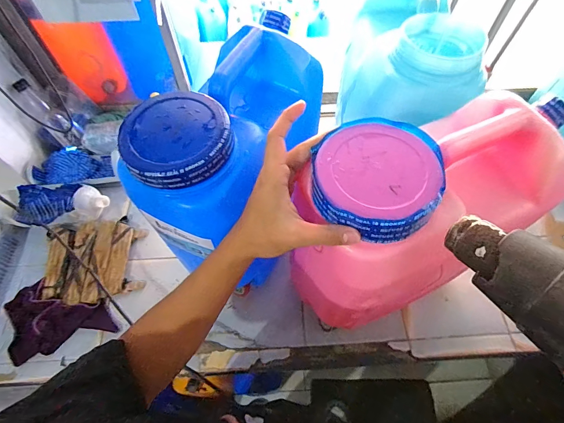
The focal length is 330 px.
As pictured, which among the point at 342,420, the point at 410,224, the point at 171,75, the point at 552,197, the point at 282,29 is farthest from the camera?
the point at 342,420

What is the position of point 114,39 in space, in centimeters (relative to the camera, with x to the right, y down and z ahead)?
(-43.4, -44.5, 85.0)

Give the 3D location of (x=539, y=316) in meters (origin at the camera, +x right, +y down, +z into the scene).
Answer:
(0.157, 0.064, 0.200)

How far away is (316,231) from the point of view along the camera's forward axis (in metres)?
0.30

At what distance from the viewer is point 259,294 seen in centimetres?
70.8

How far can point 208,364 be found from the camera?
640 millimetres

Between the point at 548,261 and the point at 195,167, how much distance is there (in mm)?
287

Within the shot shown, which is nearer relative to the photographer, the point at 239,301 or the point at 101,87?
the point at 239,301

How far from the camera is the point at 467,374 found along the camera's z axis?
1.71 metres

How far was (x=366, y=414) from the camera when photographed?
5.261 feet

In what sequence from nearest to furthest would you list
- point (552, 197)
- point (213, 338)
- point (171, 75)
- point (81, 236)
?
point (552, 197), point (213, 338), point (81, 236), point (171, 75)

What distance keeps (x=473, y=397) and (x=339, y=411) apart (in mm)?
727

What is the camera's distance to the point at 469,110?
1.379 ft

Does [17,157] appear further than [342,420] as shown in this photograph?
No

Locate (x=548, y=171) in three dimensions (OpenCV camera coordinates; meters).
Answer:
(0.291, -0.044, 0.360)

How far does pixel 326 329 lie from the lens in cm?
61.8

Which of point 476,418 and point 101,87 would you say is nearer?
point 101,87

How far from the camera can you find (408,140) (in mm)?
324

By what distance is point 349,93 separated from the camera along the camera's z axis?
0.62m

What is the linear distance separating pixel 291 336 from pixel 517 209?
459mm

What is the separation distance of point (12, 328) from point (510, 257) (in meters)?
0.90

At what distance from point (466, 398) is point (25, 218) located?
206.7 cm

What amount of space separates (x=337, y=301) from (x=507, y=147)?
26.9cm
